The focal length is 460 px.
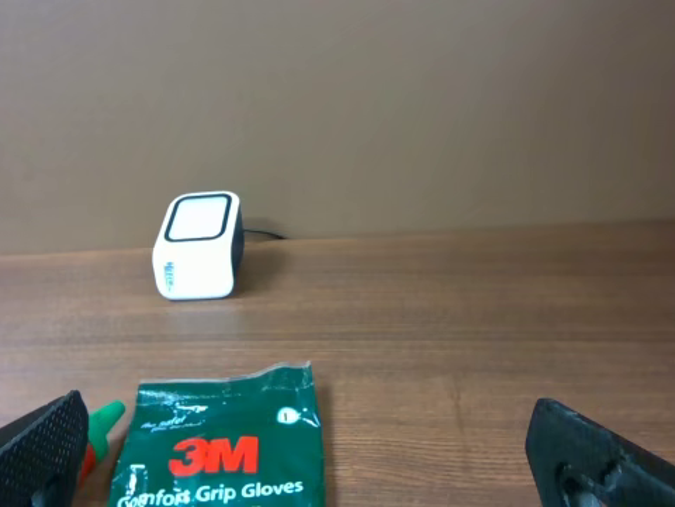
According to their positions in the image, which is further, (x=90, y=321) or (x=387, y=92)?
(x=387, y=92)

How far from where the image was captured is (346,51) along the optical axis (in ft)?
1.761

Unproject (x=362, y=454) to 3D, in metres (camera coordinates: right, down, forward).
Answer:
(0.016, 0.135, 0.309)

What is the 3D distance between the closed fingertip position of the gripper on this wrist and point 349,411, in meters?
0.264

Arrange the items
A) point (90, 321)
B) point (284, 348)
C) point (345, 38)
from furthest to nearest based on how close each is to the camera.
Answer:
point (345, 38) > point (90, 321) > point (284, 348)

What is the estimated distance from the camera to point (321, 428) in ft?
1.085

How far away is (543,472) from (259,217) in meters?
0.570

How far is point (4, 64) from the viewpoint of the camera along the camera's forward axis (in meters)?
0.545

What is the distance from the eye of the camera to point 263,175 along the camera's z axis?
0.606m

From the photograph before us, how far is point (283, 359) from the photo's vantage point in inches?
15.91

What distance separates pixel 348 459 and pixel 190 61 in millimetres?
479

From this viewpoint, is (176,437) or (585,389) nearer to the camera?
(176,437)

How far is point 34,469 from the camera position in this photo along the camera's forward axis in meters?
0.074

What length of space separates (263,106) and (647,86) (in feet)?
1.485

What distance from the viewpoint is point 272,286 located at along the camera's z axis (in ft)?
1.723

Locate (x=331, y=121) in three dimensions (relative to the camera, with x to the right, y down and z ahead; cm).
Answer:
(-0.9, -16.5, 57.3)

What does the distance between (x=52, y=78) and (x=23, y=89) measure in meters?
0.046

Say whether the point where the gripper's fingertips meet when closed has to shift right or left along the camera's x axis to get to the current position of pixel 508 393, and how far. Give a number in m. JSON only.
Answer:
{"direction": "right", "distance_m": 0.135}

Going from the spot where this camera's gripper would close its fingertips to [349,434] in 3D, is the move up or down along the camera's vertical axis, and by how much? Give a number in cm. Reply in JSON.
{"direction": "down", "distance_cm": 9.4}

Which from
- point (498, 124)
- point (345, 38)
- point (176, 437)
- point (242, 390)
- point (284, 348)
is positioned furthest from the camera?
point (498, 124)

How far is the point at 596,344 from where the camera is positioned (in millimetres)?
399

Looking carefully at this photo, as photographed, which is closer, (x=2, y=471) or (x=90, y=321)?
(x=2, y=471)

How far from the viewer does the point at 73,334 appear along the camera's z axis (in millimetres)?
461

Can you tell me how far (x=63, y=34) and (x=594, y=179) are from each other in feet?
2.248

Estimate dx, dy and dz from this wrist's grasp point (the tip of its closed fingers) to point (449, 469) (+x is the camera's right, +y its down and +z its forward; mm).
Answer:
(77, 103, 200)

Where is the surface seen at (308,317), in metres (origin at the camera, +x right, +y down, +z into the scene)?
(-0.030, 0.065, 0.463)

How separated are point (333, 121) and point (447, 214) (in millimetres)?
197
